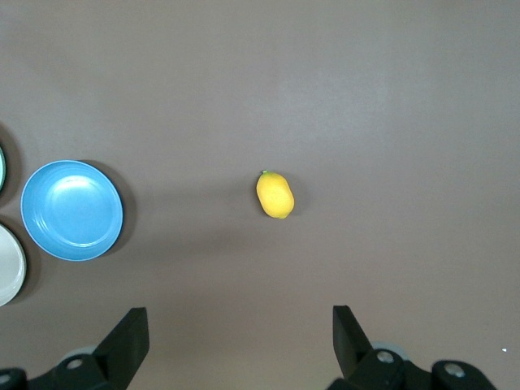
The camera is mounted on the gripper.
left or right from the jaws to the lemon = right
required vertical end effector shift to the lemon, wrist frame (cm; count down as positive) = -1.6
the lemon offset from fingertips along pointing direction (cm) = 39.0
